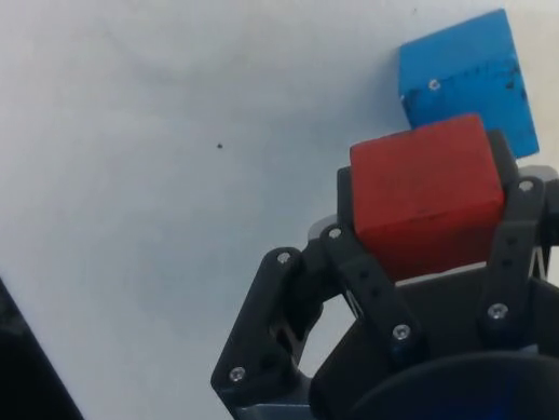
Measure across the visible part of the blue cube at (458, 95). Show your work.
Actual size ≈ 4.9 cm
Edge pixels: (404, 109), (523, 80)
Size in pixels = √((523 - 404)² + (109 - 80)²) = 122 px
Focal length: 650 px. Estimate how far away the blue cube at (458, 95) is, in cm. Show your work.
Depth = focal length · actual size / size in pixels = 650 · 4.9 / 122 = 26.1 cm
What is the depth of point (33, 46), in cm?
32.8
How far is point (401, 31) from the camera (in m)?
0.310
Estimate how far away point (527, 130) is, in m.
0.283
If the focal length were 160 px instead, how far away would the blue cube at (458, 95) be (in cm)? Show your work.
Depth = focal length · actual size / size in pixels = 160 · 4.9 / 122 = 6.4 cm
